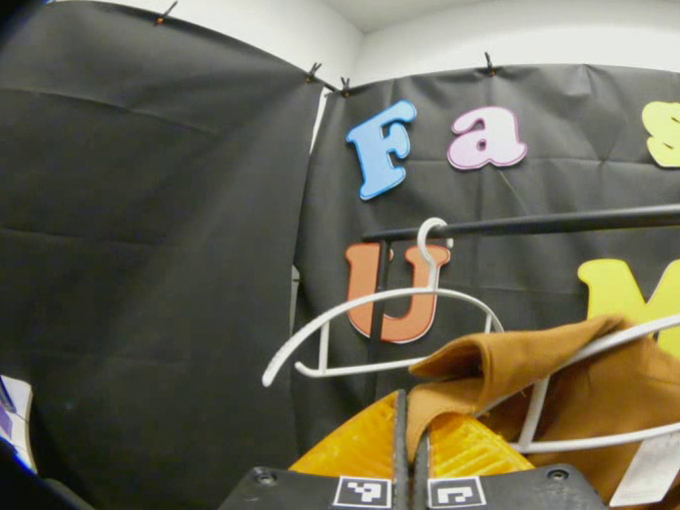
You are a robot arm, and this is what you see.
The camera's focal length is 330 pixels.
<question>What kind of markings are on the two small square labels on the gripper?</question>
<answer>They have blocky black-and-white patterns, like fiducial markers.</answer>
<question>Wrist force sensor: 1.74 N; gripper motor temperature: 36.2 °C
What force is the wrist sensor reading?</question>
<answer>The wrist force sensor reads 1.74 N.</answer>
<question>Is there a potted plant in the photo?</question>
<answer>No, there is no potted plant in the photo.</answer>
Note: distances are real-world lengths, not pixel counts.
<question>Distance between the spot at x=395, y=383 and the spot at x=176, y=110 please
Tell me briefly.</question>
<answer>About 96.0 centimetres.</answer>
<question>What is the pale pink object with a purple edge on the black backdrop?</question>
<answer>A letter "a"</answer>
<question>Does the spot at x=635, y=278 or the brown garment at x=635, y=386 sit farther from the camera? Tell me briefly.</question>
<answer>Farther: the spot at x=635, y=278</answer>
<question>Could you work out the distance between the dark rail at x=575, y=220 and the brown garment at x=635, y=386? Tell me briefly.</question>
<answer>approx 14.5 centimetres</answer>
